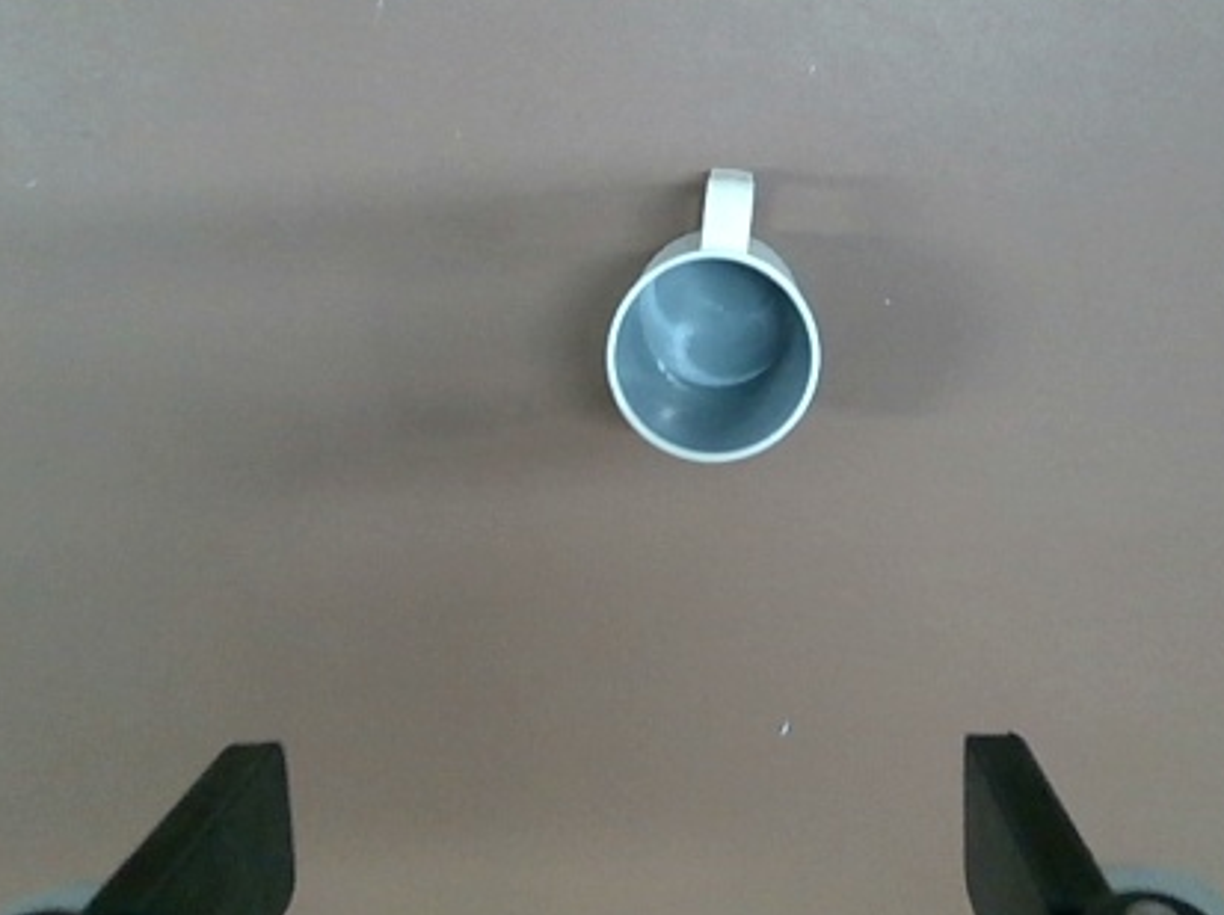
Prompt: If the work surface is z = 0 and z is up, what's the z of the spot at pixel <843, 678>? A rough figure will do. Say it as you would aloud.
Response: Zero centimetres.

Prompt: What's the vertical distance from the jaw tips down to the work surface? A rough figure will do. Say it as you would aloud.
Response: Thirty-eight centimetres.

